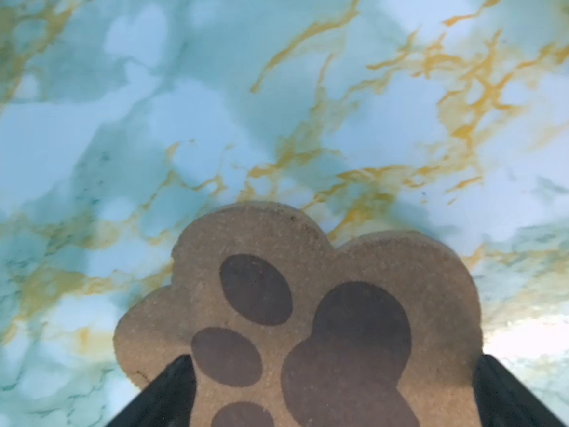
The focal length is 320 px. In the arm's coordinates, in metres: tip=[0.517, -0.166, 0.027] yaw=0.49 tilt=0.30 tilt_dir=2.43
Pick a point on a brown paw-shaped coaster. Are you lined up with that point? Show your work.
Brown paw-shaped coaster: at (332, 342)
Where the gripper would land: (331, 354)
Gap right in the image: about 0.001 m
Gap up in the image: about 0.004 m
Image right, in the arm's axes = (cos(yaw), sin(yaw)) = (cos(0.49), sin(0.49)) = (0.882, 0.471)
Image up, in the arm's axes = (-sin(yaw), cos(yaw)) = (-0.471, 0.882)
Move = gap right * image right + gap up * image up = 0.001 * (0.882, 0.471) + 0.004 * (-0.471, 0.882) = (-0.001, 0.004) m
Target = tip + move = (0.517, -0.166) + (-0.001, 0.004) = (0.516, -0.162) m
Distance to move = sqrt((-0.001)^2 + 0.004^2) = 0.004 m
Lined up (within 0.02 m)? 0.004 < 0.02, so yes
